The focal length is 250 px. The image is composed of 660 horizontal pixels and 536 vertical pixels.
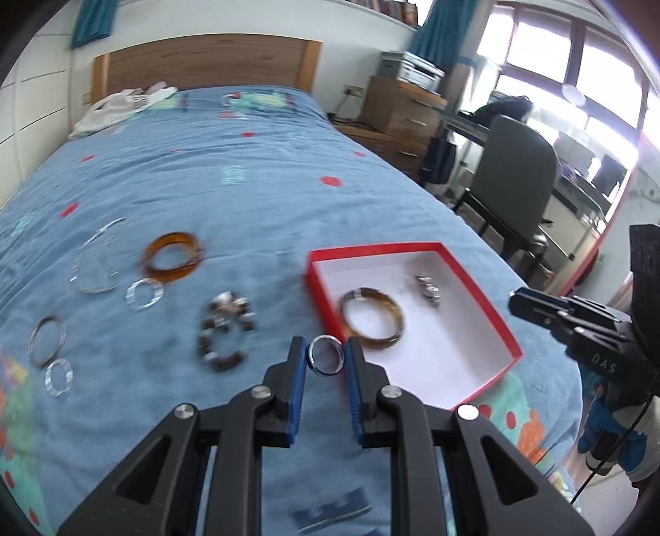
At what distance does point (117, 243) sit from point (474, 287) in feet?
1.594

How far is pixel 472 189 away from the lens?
40.32 inches

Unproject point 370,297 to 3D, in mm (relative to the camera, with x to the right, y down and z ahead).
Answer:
(51, 23, 293)

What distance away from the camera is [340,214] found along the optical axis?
1.340 ft

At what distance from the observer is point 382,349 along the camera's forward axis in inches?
9.79

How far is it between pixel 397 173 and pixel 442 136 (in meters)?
1.335

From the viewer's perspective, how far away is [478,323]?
0.950ft

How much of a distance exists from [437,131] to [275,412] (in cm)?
212.0

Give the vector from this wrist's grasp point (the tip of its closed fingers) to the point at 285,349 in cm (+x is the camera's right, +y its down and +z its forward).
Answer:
(-3.7, 2.9, 8.8)

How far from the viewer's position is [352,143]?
0.855 m

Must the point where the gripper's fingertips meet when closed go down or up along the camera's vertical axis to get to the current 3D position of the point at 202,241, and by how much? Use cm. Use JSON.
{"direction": "up", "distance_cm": 8.1}

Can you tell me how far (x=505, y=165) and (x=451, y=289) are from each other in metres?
0.889

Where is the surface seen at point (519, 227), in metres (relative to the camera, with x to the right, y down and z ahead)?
(0.808, -0.209, 0.827)

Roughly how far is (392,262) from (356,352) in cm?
24.9

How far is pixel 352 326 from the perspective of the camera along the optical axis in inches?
10.15

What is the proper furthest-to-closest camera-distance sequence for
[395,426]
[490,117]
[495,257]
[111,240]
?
[490,117] → [495,257] → [111,240] → [395,426]

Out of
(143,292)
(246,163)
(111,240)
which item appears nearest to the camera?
(143,292)

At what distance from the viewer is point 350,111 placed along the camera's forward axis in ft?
5.510

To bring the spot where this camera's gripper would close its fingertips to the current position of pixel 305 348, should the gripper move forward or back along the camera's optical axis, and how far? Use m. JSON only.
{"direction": "back", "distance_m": 0.020}

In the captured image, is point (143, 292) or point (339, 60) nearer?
point (143, 292)

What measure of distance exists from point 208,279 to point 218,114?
3.235 feet

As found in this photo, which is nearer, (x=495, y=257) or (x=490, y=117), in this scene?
(x=495, y=257)

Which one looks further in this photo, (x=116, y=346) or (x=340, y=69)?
(x=340, y=69)

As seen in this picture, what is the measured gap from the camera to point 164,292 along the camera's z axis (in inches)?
9.09

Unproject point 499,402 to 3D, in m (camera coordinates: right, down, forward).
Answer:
(0.193, 0.140, 0.210)

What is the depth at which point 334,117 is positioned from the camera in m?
1.583

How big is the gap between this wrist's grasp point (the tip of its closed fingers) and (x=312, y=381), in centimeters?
9.1
